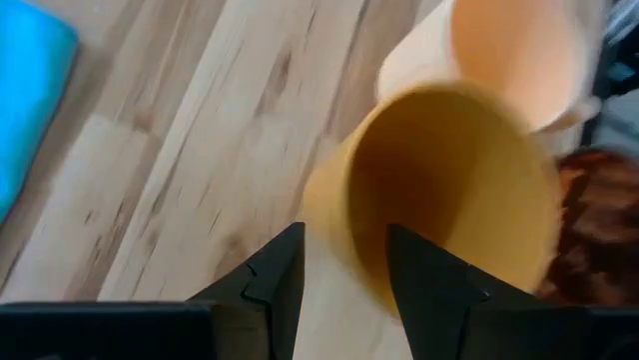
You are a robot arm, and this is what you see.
What's the depth of the surface at (x=335, y=340) in this frame? In cm, please. Just the number.
22.4
For this image, is the surface at (x=34, y=214) less than 10 centimeters away from the camera? Answer yes or no.
No.
Tell me the distance from the camera to the surface at (x=456, y=298). In cm, please. Just the number.
6.3
camera to the surface at (x=157, y=37) distance pls
In cm, please. Just the number.
20.4
From the camera, how far is the surface at (x=75, y=128)? In cm, please. Just the number.
18.9
Estimate the distance between the camera and the surface at (x=38, y=30). In cm, please. Just the number.
17.4
